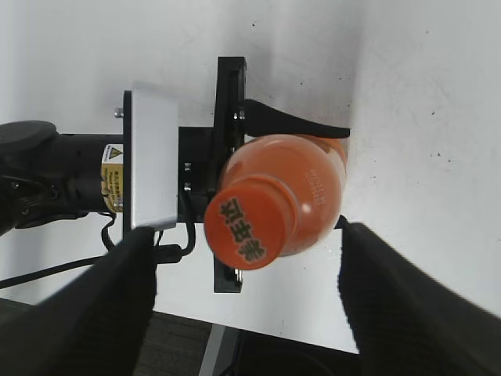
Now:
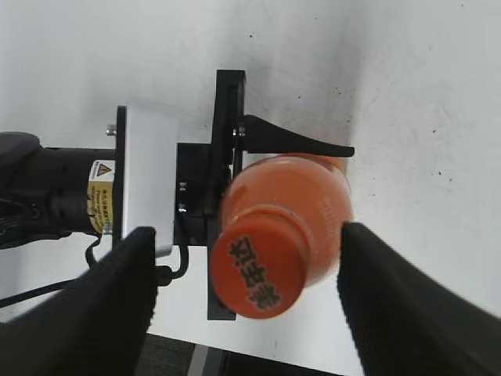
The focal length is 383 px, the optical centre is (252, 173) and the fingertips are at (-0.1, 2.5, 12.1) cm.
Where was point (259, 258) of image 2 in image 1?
[246, 217]
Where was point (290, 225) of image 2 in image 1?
[276, 190]
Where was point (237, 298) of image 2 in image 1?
[228, 252]
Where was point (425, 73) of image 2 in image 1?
[423, 56]
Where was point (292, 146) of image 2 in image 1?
[290, 127]
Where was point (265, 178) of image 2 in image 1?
[258, 152]
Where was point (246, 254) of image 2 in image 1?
[235, 214]
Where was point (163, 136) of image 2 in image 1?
[165, 117]
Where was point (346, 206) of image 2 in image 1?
[334, 178]
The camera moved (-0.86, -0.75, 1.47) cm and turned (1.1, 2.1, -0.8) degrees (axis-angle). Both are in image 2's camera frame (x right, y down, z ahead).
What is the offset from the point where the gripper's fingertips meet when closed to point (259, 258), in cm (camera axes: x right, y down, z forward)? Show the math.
In image 1: (246, 217)
Lens distortion: small
With the camera's turn undone = (246, 217) rotated by (-1.1, -2.1, 0.8) degrees = (231, 224)
Shift in y = 224 - 258 = -34 px
Pixels from centre = 224 - 173 = 51 px
Depth = (focal length * move down - pixels from centre * move ahead) / shift = (383 * (-0.75) - 51 * 1.47) / (-34) = (-287.25 - 74.97) / (-34) = -362.22 / (-34) = 10.7 cm
Right of the camera = (x - centre x) * depth / focal length = (259 - 252) * 10.7 / 383 = 0.2 cm
Down from the camera = (y - centre y) * depth / focal length = (258 - 173) * 10.7 / 383 = 2.4 cm
Offset = (right, down, depth) - fingertips = (0.2, 2.4, 10.7) - (-0.1, 2.5, 12.1) = (0.3, -0.1, -1.4) cm
Between the fingers? yes
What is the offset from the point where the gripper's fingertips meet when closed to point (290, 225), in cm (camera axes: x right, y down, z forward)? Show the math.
In image 1: (276, 190)
Lens distortion: small
With the camera's turn undone = (276, 190) rotated by (-1.1, -2.1, 0.8) degrees = (262, 198)
Shift in x = 262 - 290 = -28 px
Pixels from centre = 262 - 252 = 10 px
Depth = (focal length * move right - pixels from centre * move ahead) / shift = (383 * (-0.86) - 10 * 1.47) / (-28) = (-329.38 - 14.7) / (-28) = -344.08 / (-28) = 12.3 cm
Right of the camera = (x - centre x) * depth / focal length = (290 - 252) * 12.3 / 383 = 1.2 cm
Down from the camera = (y - centre y) * depth / focal length = (225 - 173) * 12.3 / 383 = 1.7 cm
Offset = (right, down, depth) - fingertips = (1.2, 1.7, 12.3) - (-0.1, 2.5, 12.1) = (1.3, -0.8, 0.2) cm
Between the fingers? maybe
